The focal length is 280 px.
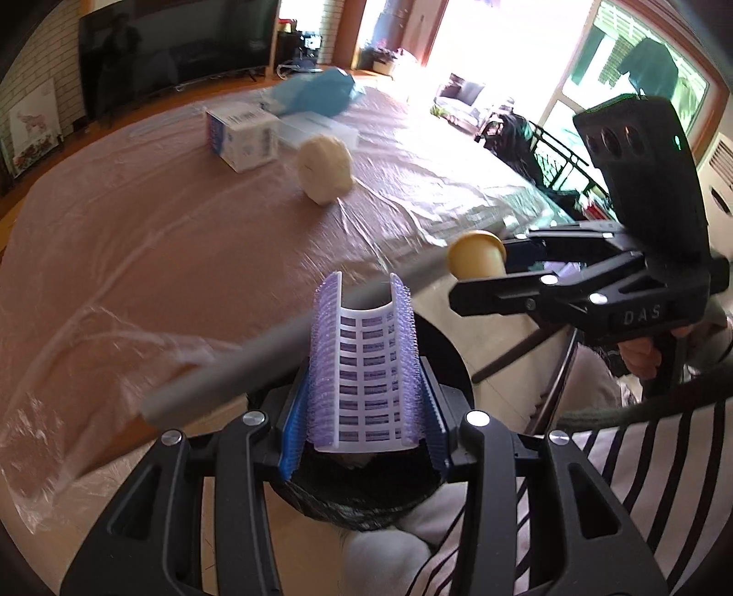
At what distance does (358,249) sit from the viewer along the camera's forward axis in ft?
0.606

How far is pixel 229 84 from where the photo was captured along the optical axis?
47.19 inches

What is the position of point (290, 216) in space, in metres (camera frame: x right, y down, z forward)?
(-0.051, -0.060, 0.190)

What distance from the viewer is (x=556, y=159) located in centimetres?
154.4

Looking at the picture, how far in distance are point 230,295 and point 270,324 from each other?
1.20 inches

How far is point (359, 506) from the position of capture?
19.1cm

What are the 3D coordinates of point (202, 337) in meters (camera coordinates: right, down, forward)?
(-0.083, 0.019, 0.129)

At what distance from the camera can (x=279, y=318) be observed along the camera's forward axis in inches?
5.70

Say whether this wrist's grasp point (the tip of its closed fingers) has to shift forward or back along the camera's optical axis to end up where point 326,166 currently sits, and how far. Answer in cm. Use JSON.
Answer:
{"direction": "forward", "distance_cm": 4.0}

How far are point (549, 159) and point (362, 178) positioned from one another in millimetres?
2185

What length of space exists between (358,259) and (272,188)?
0.322ft

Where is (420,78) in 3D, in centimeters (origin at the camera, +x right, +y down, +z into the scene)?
(54.7, -208.0, 198.6)

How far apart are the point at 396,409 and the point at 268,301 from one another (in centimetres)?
10.1

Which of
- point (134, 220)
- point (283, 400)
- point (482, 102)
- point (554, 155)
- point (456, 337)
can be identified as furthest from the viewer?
point (482, 102)

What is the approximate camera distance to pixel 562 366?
0.885 meters

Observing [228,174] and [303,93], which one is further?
[303,93]

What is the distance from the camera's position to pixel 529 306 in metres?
0.094

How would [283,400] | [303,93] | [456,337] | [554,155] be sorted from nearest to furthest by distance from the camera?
[283,400] → [303,93] → [456,337] → [554,155]

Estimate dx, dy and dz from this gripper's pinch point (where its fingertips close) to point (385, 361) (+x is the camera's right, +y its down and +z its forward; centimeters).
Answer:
(0.7, -1.7, -4.9)

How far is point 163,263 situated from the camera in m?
0.146

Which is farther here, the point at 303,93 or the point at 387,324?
the point at 303,93

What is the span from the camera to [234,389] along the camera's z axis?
0.115m

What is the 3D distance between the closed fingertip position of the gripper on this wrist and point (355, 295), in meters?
0.039

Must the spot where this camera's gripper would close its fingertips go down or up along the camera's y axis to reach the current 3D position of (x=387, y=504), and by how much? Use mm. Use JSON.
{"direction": "down", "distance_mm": 145}

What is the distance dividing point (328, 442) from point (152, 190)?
0.813 ft

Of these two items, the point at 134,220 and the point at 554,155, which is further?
the point at 554,155

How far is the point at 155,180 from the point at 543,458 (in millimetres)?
311
